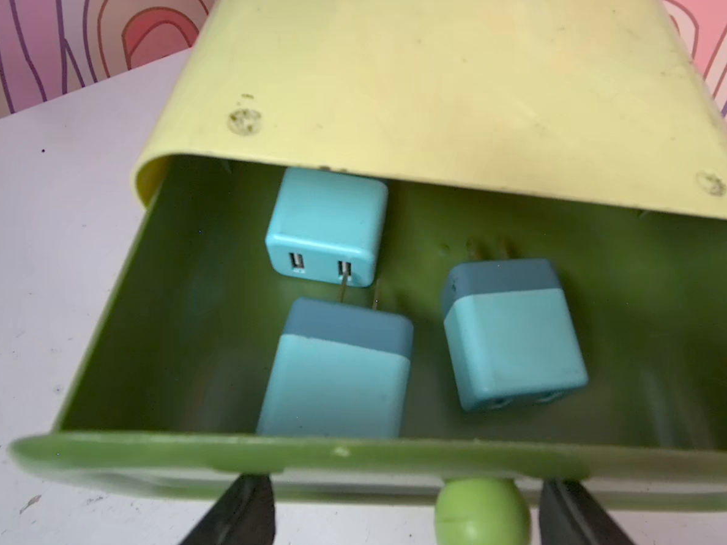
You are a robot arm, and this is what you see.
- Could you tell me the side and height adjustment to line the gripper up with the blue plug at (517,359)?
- right 1.2 inches and up 0.3 inches
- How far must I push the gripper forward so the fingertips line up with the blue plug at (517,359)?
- around 1.5 inches
